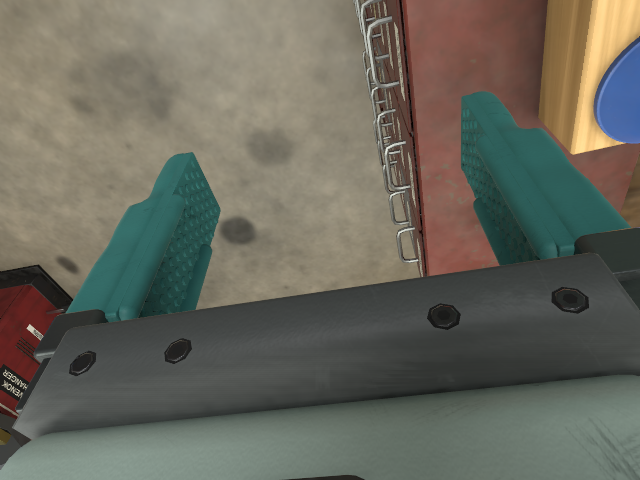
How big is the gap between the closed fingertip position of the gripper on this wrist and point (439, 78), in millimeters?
368

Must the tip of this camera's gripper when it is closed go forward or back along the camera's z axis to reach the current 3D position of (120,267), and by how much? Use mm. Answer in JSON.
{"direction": "back", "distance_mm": 47}

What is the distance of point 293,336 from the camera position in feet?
0.21

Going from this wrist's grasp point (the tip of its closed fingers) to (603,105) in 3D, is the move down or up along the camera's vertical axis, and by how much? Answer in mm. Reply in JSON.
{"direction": "up", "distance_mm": 94}

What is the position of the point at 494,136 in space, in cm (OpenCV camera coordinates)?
(4.8, -2.9, 11.2)

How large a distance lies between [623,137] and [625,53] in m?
0.08

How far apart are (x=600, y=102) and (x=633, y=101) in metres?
0.03

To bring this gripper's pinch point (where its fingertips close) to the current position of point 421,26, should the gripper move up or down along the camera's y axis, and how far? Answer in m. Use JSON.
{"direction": "up", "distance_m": 0.193}

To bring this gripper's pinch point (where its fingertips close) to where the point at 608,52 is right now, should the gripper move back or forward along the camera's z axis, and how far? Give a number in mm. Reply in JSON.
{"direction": "forward", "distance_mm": 204}

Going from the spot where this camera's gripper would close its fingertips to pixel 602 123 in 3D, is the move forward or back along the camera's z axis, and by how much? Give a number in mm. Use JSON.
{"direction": "forward", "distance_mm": 239}

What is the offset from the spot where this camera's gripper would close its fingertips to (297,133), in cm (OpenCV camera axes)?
(-8.7, -36.8, 136.7)

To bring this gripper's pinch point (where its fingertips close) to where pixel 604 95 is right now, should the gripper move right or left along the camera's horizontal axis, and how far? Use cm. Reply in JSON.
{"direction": "right", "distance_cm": 25.6}

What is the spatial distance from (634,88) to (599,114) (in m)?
0.04

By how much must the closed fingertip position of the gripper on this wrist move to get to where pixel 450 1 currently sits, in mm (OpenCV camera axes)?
(128, -210, 257)

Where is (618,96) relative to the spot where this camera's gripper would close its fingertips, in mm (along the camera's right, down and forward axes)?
(263, -98, 211)

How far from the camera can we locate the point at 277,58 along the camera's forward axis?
134.0 cm

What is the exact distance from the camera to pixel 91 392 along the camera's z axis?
2.56 inches

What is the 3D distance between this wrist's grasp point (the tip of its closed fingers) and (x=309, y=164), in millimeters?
1481

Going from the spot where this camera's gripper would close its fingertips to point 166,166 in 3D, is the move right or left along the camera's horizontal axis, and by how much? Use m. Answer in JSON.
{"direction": "left", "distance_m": 0.057}

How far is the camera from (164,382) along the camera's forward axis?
0.06 meters
